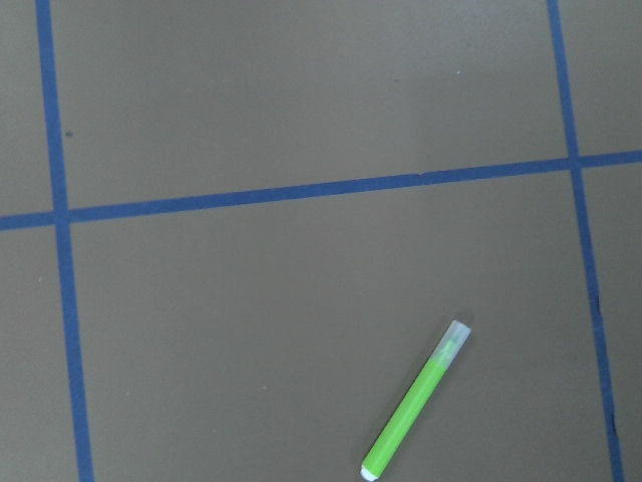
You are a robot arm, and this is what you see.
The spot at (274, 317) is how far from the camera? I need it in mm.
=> Approximately 351 mm.
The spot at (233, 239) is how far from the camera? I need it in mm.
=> Approximately 350 mm.
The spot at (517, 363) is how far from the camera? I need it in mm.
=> Approximately 372 mm.
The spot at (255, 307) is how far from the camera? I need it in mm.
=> Approximately 350 mm.
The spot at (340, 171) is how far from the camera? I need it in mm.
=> Approximately 363 mm.
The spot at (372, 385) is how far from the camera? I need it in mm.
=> Approximately 357 mm.
